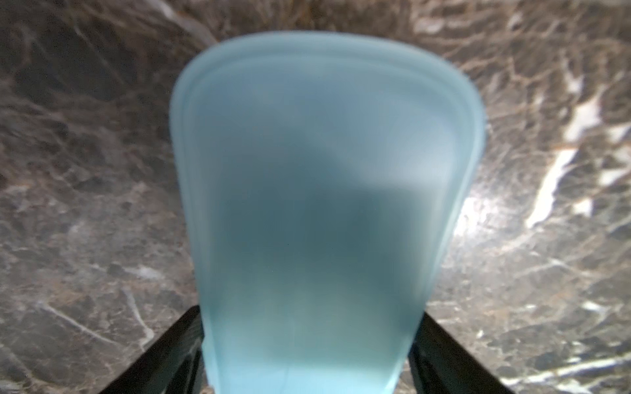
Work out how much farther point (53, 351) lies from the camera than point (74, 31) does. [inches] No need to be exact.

Approx. 2 inches.

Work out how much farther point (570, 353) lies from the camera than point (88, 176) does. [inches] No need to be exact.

Approx. 1 inch.

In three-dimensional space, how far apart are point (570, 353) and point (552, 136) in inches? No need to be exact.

Approx. 4 inches.

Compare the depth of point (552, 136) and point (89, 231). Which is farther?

Point (89, 231).

